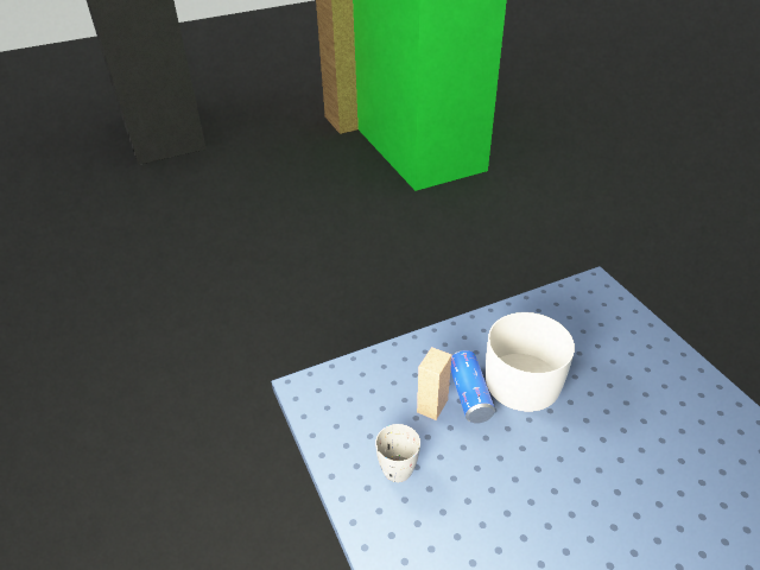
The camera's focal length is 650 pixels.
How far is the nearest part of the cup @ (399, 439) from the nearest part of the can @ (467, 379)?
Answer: Approx. 12 cm
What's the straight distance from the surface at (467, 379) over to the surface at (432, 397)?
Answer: Approx. 8 cm
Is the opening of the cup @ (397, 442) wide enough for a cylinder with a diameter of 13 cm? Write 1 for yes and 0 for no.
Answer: 0
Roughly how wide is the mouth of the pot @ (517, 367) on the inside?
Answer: Approx. 15 cm
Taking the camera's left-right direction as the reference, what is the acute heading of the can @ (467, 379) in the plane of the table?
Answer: Approx. 81 deg
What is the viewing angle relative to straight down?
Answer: Approx. 49 deg
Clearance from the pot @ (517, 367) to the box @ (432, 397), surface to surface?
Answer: Approx. 8 cm
